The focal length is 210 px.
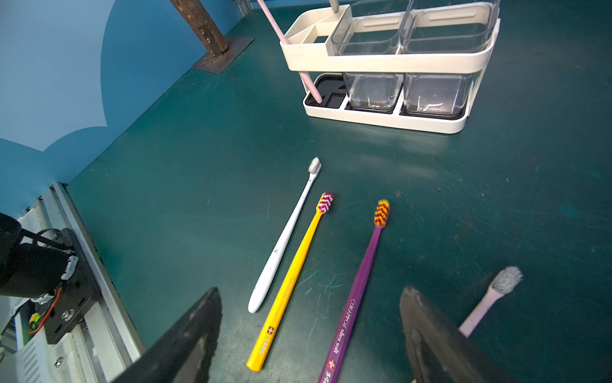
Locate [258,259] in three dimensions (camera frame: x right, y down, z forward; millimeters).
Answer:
(-58, 91, 259)

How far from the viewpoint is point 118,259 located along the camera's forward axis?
0.330 metres

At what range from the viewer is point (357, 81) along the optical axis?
281 millimetres

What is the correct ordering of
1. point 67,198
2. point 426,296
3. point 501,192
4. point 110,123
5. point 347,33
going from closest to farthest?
point 426,296 < point 501,192 < point 347,33 < point 67,198 < point 110,123

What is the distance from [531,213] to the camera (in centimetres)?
20.1

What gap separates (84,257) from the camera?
34.8 cm

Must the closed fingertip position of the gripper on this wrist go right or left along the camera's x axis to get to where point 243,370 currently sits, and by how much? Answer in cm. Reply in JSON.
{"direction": "left", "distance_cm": 6.2}

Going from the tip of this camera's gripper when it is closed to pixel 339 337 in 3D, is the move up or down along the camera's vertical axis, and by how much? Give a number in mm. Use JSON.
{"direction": "down", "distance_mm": 81}

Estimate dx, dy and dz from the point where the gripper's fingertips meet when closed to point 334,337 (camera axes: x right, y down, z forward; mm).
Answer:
(25, 83, 99)

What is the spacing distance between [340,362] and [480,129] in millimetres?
283

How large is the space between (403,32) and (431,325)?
25.5cm

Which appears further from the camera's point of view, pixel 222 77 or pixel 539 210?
pixel 222 77

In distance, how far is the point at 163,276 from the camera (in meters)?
0.288

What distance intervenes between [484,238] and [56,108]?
2.625 ft

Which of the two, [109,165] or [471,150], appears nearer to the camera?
[471,150]

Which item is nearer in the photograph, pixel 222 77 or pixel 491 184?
pixel 491 184

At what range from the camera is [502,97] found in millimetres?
274

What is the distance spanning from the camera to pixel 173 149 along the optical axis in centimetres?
44.0

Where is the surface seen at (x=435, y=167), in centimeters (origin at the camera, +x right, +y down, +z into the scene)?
(15.3, -1.3, 25.3)

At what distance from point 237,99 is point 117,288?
36.5cm

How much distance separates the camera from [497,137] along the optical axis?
248 millimetres

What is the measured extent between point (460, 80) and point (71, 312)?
21.92 inches

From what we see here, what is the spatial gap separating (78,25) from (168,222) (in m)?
0.488

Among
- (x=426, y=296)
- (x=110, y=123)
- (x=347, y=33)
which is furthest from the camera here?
(x=110, y=123)

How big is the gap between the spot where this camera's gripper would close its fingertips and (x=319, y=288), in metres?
0.140

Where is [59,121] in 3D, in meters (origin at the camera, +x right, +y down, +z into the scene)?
(-0.561, -0.120, 0.484)

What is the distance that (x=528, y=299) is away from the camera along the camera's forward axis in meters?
0.173
